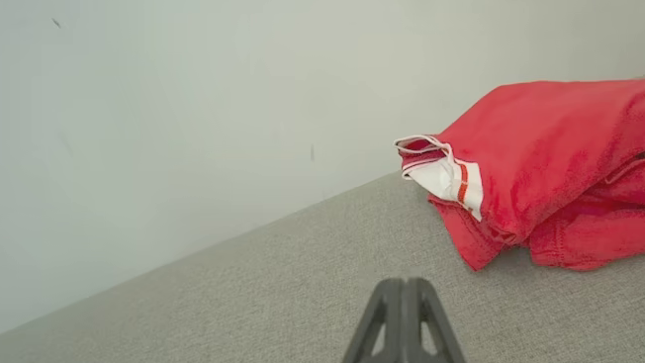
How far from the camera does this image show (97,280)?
718mm

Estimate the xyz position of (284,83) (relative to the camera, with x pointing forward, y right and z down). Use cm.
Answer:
(59.3, -4.1, -11.0)

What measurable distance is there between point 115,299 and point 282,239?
181 mm

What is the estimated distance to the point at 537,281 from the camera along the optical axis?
0.824 feet

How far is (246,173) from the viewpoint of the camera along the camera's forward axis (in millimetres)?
640

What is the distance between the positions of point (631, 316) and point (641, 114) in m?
0.107

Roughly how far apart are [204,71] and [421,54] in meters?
0.244

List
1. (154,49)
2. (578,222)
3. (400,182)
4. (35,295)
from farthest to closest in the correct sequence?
(35,295), (154,49), (400,182), (578,222)

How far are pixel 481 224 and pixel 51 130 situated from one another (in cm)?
54.4

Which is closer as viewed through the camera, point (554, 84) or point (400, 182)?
point (554, 84)

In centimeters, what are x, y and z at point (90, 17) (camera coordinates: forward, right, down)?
(58.0, -23.7, -16.8)

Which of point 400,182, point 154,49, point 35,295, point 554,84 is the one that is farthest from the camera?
point 35,295

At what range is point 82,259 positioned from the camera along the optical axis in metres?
0.705

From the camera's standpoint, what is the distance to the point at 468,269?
0.930 ft

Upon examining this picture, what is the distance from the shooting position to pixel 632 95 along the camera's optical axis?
0.247 m

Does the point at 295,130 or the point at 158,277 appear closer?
the point at 158,277

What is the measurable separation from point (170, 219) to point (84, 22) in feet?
0.783

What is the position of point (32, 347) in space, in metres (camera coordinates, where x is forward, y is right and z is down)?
(0.488, -0.266, 0.155)

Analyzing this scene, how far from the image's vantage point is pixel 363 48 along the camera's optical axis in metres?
0.570

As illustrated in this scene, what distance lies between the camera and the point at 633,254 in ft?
0.768

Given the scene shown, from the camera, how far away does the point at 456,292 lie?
272 mm

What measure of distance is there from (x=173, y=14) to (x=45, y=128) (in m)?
0.207

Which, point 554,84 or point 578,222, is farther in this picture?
point 554,84
